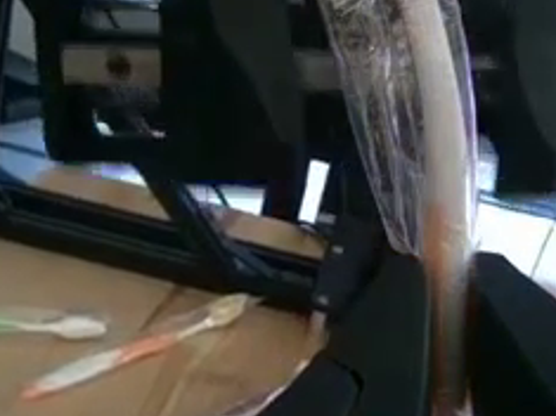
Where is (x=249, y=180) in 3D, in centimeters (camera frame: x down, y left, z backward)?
(-0.7, 0.6, -18.4)

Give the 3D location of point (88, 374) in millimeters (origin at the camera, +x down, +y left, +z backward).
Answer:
(104, 116, -509)

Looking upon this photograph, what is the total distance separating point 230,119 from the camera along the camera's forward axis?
0.605ft

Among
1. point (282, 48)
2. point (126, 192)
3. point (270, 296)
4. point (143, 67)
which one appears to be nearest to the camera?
point (282, 48)

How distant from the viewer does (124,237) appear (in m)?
0.67

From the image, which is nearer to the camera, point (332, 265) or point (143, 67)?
point (143, 67)

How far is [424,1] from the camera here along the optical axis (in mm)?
102

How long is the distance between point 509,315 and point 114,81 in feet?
0.48

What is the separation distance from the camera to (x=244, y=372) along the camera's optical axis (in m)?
0.55

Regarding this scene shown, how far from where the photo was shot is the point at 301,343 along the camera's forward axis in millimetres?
595

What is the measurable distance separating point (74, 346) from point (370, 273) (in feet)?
0.81

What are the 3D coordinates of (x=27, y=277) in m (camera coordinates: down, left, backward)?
(0.051, 0.185, -0.610)

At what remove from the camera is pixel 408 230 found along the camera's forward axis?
10.2 centimetres

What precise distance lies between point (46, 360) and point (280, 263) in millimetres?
219

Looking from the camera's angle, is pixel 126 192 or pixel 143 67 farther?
pixel 126 192

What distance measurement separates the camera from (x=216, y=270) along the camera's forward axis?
0.64 metres

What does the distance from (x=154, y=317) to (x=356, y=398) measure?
21.06 inches

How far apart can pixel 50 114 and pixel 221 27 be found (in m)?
0.06

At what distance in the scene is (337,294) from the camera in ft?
2.08

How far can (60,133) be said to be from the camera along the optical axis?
21.5 cm

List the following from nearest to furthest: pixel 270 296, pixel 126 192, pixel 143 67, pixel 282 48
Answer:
1. pixel 282 48
2. pixel 143 67
3. pixel 270 296
4. pixel 126 192

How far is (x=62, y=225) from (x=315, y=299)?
0.722ft

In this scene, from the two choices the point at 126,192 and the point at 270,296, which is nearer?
the point at 270,296
